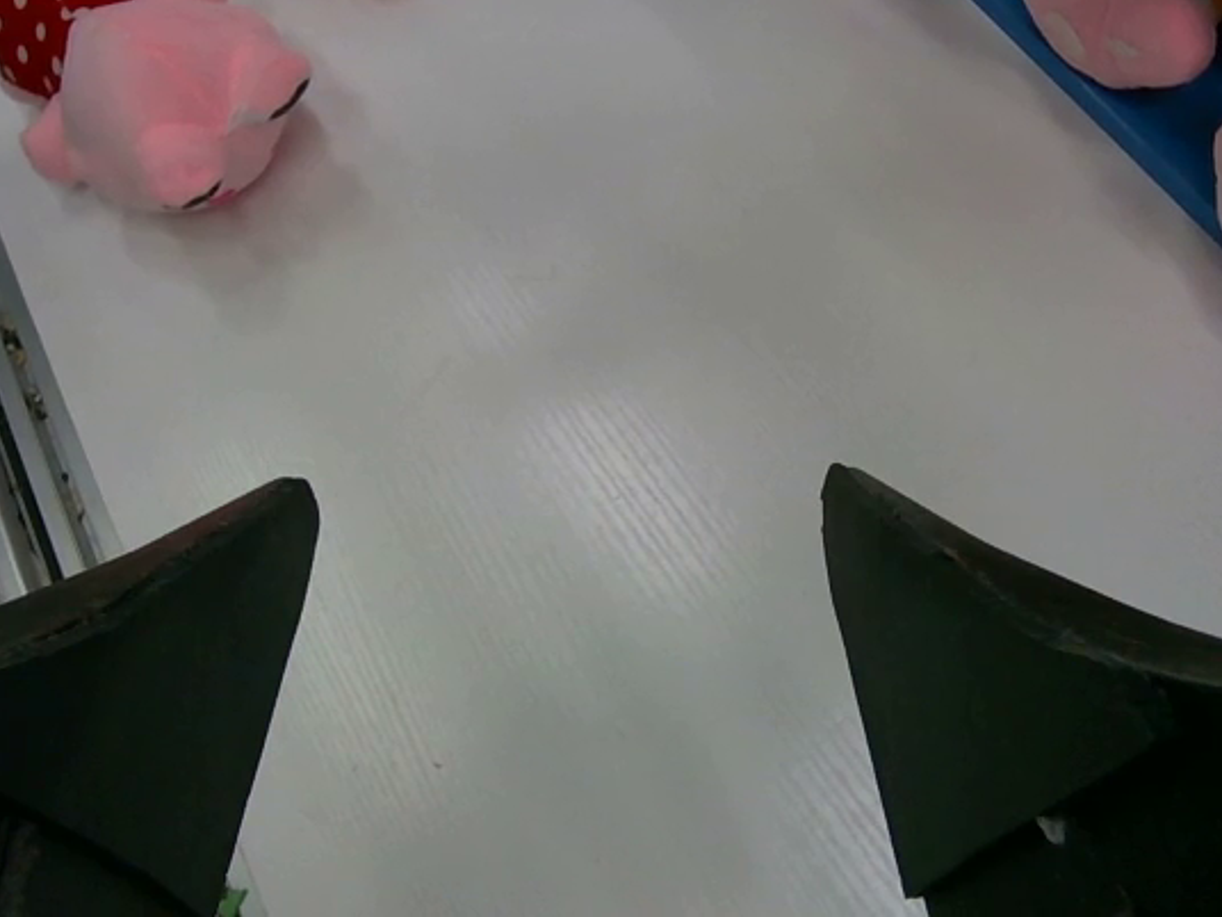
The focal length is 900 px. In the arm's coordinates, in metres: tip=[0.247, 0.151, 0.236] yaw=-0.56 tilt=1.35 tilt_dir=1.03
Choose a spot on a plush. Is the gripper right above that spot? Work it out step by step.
Plush: at (165, 83)
Going straight down, the gripper lands at: (638, 687)
Gap right in the image ≈ -0.193 m
Gap up in the image ≈ 0.239 m
Image right, in the arm's axes = (cos(yaw), sin(yaw)) = (cos(-0.56), sin(-0.56)) = (0.847, -0.531)
Image up, in the arm's axes = (-sin(yaw), cos(yaw)) = (0.531, 0.847)
Move = gap right × image right + gap up × image up = -0.193 × (0.847, -0.531) + 0.239 × (0.531, 0.847) = (-0.037, 0.305) m
Goal = tip + move = (0.247, 0.151) + (-0.037, 0.305) = (0.210, 0.456) m
Length of the move = √((-0.037)² + 0.305²) = 0.307 m
Lined up (within 0.02 m)? 0.307 ≥ 0.02, so no
